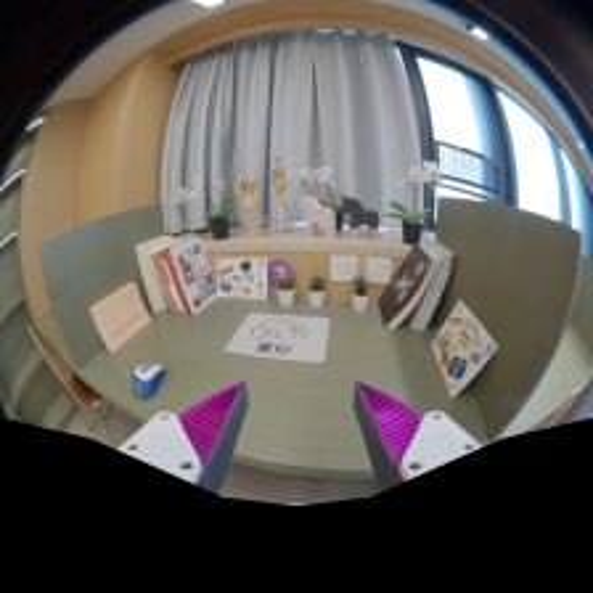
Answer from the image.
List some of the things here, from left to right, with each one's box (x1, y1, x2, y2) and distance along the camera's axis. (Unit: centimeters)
1. beige board: [90, 283, 151, 352]; 58.3 cm
2. blue computer mouse: [132, 363, 167, 400]; 40.7 cm
3. book: [135, 236, 175, 312]; 73.1 cm
4. book: [151, 249, 185, 312]; 70.1 cm
5. book: [164, 238, 217, 315]; 75.6 cm
6. book: [217, 257, 267, 299]; 84.2 cm
7. white mouse pad: [225, 312, 331, 363]; 62.5 cm
8. wooden hand model: [236, 175, 259, 236]; 77.2 cm
9. wooden mannequin: [273, 156, 294, 233]; 84.2 cm
10. small potted plant: [278, 275, 294, 304]; 78.9 cm
11. white horse figurine: [299, 196, 336, 236]; 79.0 cm
12. small potted plant: [310, 275, 326, 307]; 76.1 cm
13. black horse figurine: [342, 196, 379, 228]; 76.1 cm
14. small potted plant: [352, 275, 368, 310]; 72.8 cm
15. book: [379, 246, 434, 328]; 61.6 cm
16. small potted plant: [384, 161, 439, 244]; 70.0 cm
17. book: [408, 241, 453, 331]; 60.6 cm
18. book: [432, 299, 498, 397]; 41.5 cm

